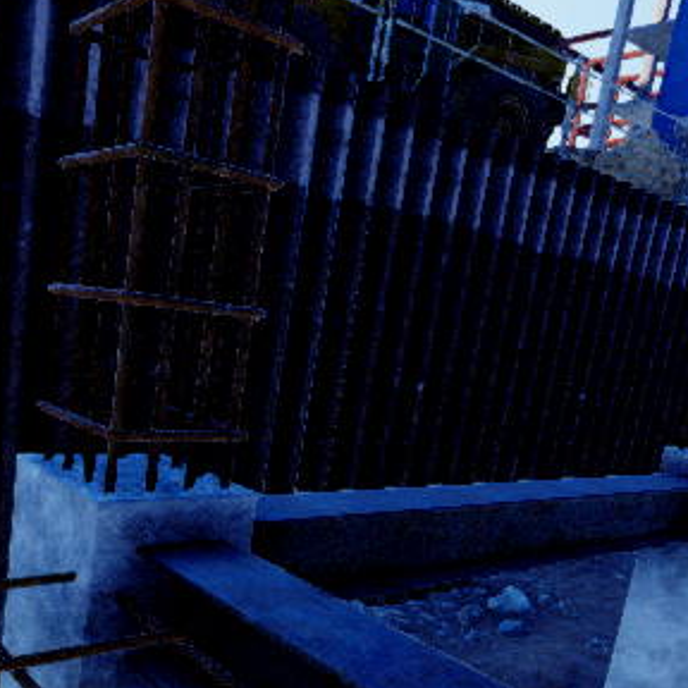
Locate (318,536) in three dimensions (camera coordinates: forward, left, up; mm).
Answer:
(3153, 115, -813)

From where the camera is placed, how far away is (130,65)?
7.41 ft

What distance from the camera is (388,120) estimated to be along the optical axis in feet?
30.8

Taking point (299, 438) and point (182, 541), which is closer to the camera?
point (182, 541)

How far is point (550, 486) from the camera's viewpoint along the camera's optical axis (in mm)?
4519

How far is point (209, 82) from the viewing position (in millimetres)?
7595

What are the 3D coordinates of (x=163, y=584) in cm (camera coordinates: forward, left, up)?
(227, 57, -76)

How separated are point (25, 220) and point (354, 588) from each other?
455cm

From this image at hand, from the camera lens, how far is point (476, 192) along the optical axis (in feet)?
34.5

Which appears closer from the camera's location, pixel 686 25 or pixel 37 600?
pixel 37 600

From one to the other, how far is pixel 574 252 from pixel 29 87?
848cm

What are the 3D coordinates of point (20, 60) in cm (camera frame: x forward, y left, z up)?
(617, 263, 225)

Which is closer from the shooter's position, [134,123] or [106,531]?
[106,531]

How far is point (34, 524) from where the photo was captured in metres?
2.36

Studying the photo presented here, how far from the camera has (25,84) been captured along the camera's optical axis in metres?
6.17

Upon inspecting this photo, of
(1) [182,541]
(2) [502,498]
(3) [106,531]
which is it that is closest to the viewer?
(3) [106,531]

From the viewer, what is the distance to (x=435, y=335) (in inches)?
415

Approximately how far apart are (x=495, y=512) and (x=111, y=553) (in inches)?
95.7

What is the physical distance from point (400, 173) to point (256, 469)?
12.4 feet

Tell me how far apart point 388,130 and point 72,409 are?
759cm

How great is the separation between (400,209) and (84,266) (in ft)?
24.2

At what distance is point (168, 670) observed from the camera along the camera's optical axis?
7.04 ft

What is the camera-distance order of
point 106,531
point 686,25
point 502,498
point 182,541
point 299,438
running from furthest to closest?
point 686,25, point 299,438, point 502,498, point 182,541, point 106,531
